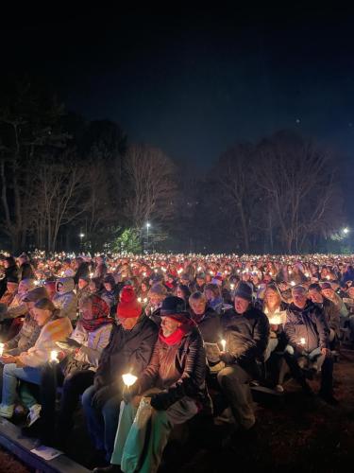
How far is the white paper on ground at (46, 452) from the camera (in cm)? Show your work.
Opposite edges: (30, 451), (62, 453)
Actual span ≈ 31.3 cm
Span in the image = √((62 - 30)² + (453 - 451)²) = 32 px
Focal length ≈ 370 px
Distance = focal length · actual span / span in the image = 370 · 31.3 / 32 = 361.9 cm
